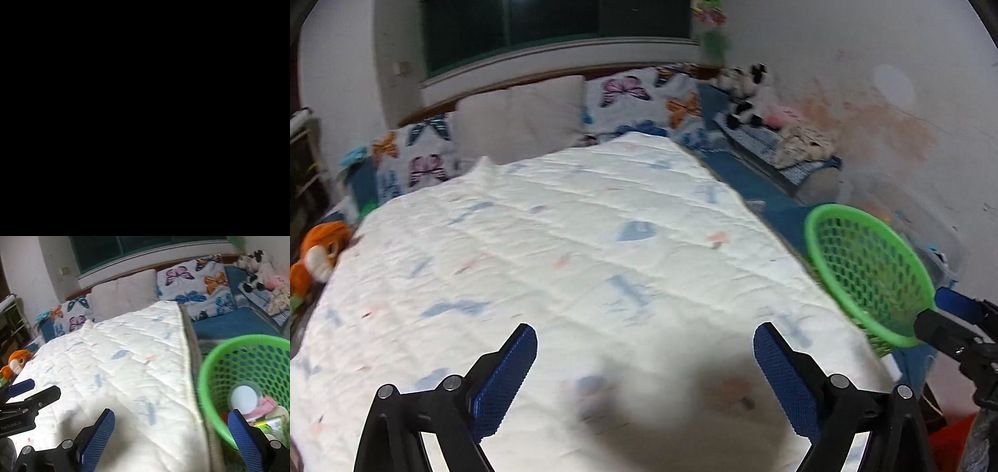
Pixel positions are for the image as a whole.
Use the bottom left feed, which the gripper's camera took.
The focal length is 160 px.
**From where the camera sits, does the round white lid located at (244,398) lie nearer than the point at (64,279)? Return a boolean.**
true

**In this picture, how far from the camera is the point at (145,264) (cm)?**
179.3 cm

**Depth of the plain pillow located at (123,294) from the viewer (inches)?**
48.0 in

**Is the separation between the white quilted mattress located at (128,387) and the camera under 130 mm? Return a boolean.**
false

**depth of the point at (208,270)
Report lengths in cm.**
103.2 cm

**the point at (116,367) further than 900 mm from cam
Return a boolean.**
false

